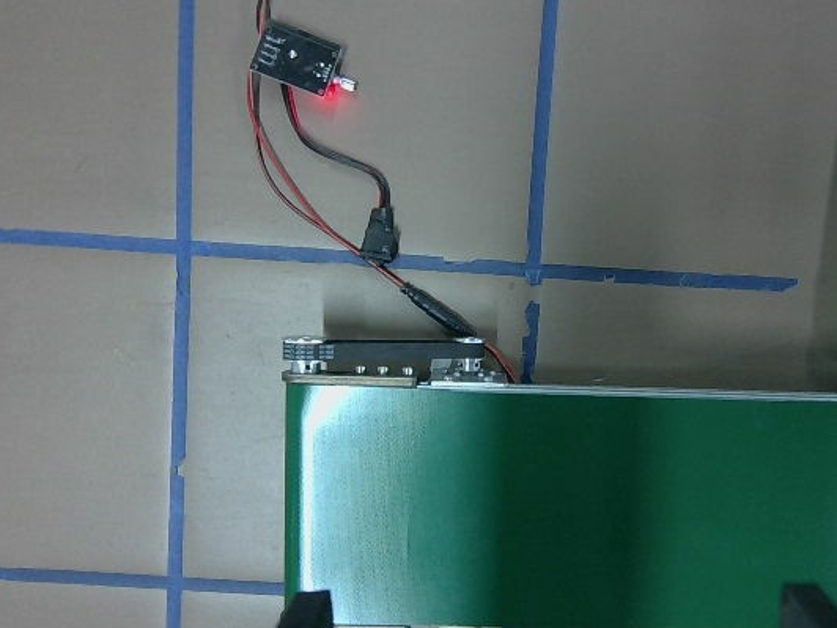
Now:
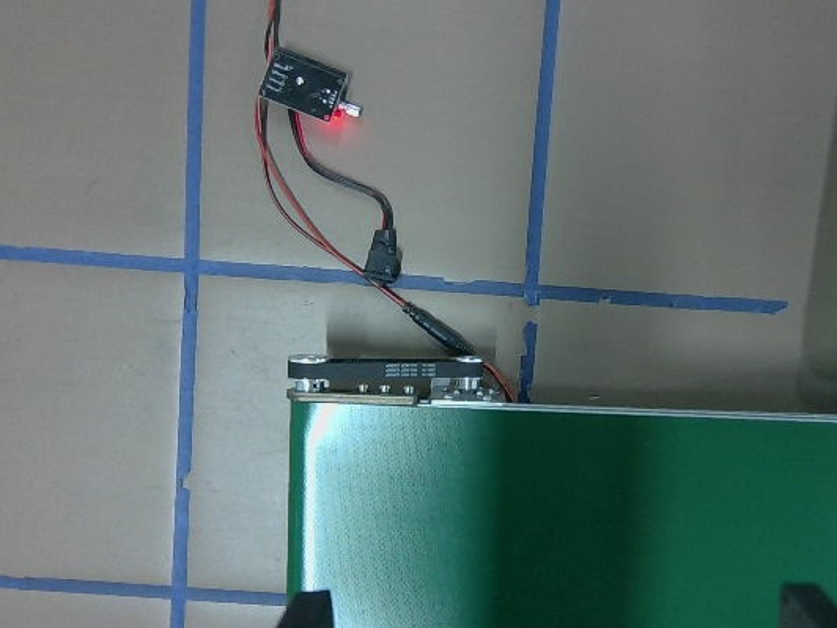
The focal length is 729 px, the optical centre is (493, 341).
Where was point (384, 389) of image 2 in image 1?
[382, 370]
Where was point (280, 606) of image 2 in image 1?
[278, 597]
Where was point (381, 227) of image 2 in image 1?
[378, 205]
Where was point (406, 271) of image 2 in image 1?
[404, 250]
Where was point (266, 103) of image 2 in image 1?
[258, 77]
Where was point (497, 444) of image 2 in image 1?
[498, 427]
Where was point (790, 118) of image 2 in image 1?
[799, 89]
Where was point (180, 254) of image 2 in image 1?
[171, 235]
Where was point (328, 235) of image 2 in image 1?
[323, 214]
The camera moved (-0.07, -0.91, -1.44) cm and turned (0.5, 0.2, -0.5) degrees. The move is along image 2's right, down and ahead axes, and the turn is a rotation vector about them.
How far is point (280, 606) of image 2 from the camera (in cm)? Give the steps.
Match in image 1: (278, 597)
Lens distortion: small
Without the rotation = (278, 597) rotated by (-0.5, -0.2, 0.5) degrees = (272, 603)
Parallax in x = 272 − 280 = -8 px, too small to triangulate
Depth ≈ 53.7 cm
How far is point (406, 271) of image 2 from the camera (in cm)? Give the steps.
Match in image 1: (404, 250)
Lens distortion: small
Without the rotation = (404, 250) rotated by (-0.5, -0.2, 0.5) degrees = (402, 256)
Parallax in y = 256 − 271 = -15 px
Pixels from centre = 256 − 341 = -85 px
Depth = (focal length × move down − pixels from centre × move ahead) / parallax = (729 × (-0.91) − (-85) × (-1.44)) / (-15) = (-663.39 − 122.4) / (-15) = -785.79 / (-15) = 52.4 cm
